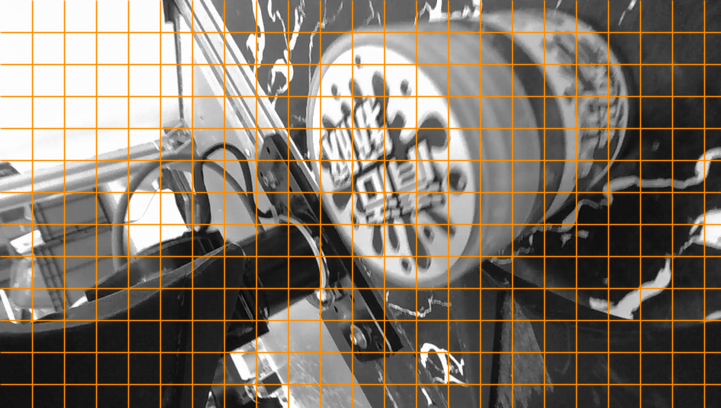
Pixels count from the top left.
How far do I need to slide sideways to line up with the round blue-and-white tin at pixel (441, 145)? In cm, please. Right by 2.3 centimetres.
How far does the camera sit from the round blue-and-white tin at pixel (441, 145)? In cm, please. 7.2 centimetres.
